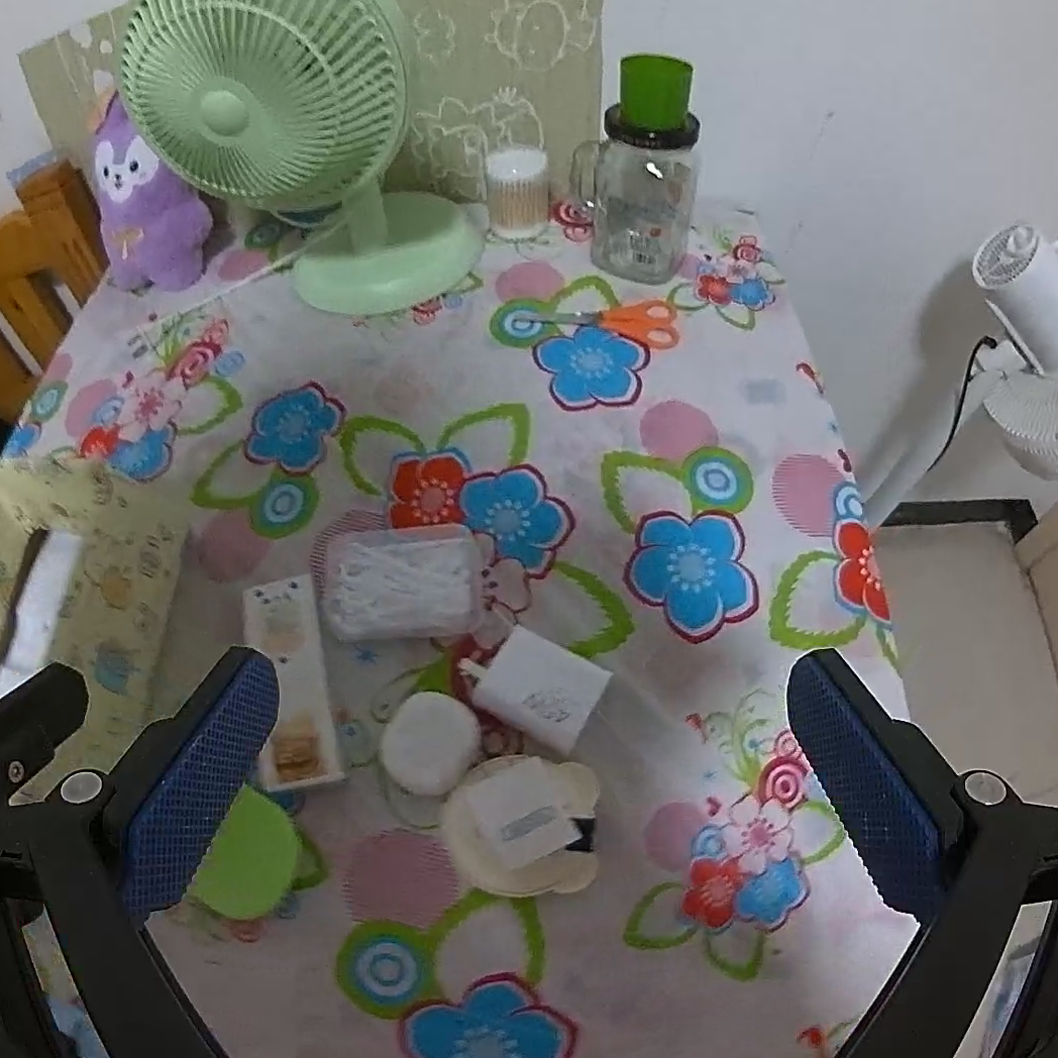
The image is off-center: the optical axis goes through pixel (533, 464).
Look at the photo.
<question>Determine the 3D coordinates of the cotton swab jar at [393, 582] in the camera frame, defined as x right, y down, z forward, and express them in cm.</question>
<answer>(-7.7, 5.7, 33.6)</answer>
